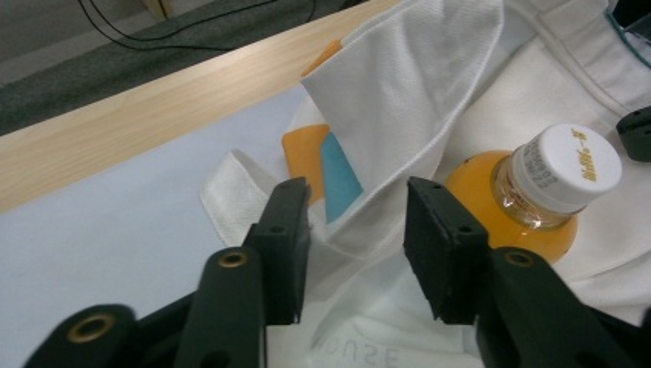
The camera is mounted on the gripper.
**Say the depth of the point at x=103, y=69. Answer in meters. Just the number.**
1.151

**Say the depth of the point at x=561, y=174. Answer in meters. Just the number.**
0.113

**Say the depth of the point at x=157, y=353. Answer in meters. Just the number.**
0.060

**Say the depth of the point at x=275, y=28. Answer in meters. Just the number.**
1.326

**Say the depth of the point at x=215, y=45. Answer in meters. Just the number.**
1.253

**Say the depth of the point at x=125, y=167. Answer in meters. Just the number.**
0.280

